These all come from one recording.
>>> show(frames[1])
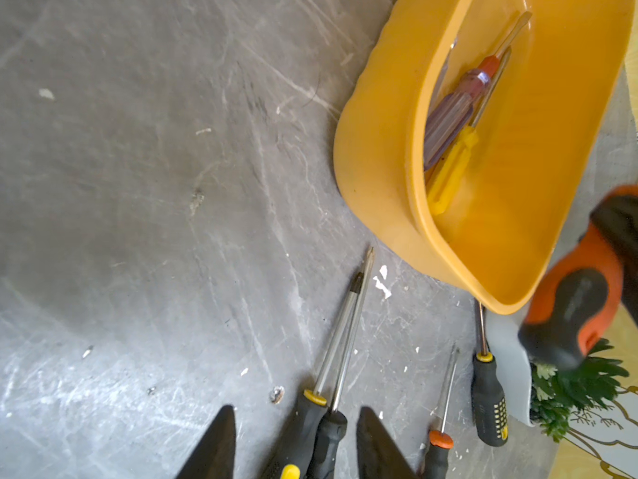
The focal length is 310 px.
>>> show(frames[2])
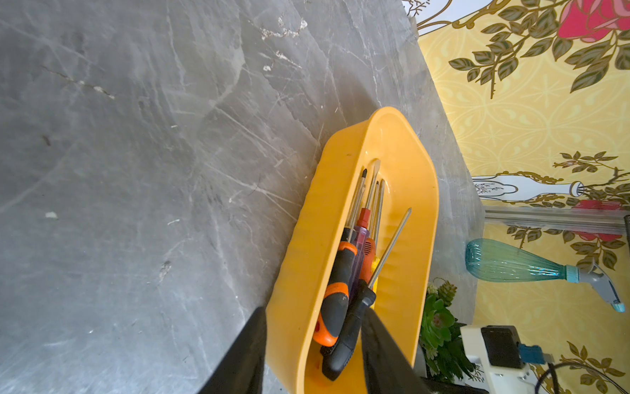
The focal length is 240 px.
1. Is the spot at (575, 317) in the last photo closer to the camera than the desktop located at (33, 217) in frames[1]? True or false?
false
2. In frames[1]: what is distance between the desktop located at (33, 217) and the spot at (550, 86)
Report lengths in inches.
14 in
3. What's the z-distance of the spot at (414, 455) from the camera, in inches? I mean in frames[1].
11 in
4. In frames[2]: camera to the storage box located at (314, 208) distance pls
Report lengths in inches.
8 in
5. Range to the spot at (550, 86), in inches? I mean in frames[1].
11 in
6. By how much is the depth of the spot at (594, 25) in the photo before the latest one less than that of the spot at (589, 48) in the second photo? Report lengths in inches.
4 in
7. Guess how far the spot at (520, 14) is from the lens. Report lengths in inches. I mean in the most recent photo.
14 in
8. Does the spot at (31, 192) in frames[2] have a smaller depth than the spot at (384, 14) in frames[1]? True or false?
true
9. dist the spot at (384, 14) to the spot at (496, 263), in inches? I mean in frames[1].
7 in
